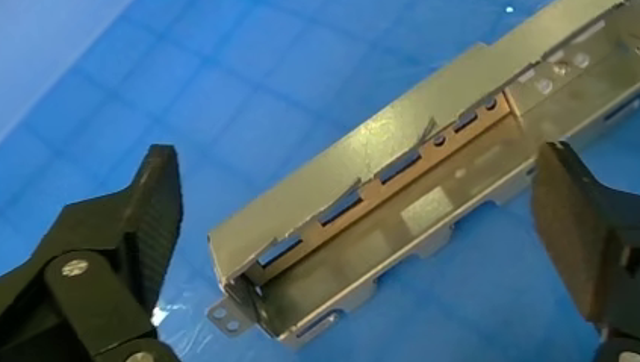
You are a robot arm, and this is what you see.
Question: 0.1 m — is the spot at (14, 5) closer than that to the camera?
Answer: no

Question: Distance of the spot at (430, 309) from the lens? Reply in plain English.
Answer: Roughly 0.174 m from the viewpoint.

Question: Between the spot at (501, 327) and the spot at (300, 65), which is at greater depth? Reply in plain English.
Answer: I think the spot at (300, 65).

Question: Is the spot at (612, 356) more in the foreground than the spot at (565, 102)?
Answer: yes

Question: how far away is the spot at (43, 93) from the camera in this shot
Reply in plain English.
Answer: It's 0.284 m away.

